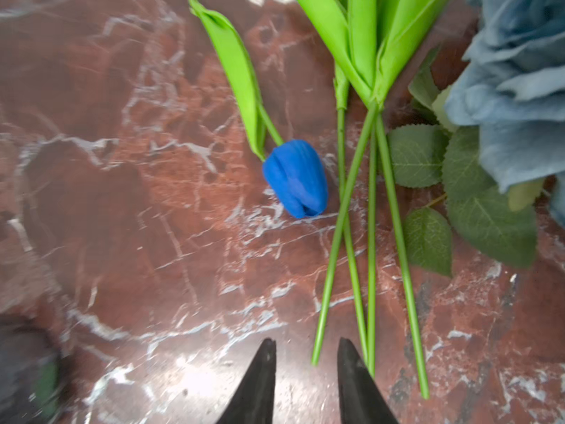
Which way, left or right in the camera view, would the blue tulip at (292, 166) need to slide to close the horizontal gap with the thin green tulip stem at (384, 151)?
right

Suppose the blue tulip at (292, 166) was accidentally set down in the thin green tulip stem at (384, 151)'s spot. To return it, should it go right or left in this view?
left

